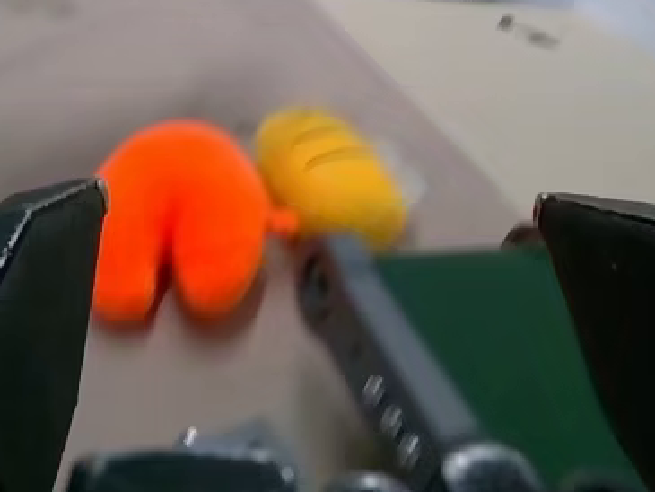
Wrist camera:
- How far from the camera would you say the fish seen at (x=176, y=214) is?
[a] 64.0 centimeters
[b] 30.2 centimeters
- [b]
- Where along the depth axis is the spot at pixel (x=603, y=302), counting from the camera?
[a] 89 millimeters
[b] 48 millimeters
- [a]
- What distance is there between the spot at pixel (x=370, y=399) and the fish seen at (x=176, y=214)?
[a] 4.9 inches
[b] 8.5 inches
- [a]
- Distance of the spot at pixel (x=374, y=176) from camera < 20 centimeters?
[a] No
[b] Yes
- [a]
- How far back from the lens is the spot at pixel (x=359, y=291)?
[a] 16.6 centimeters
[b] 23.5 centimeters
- [b]
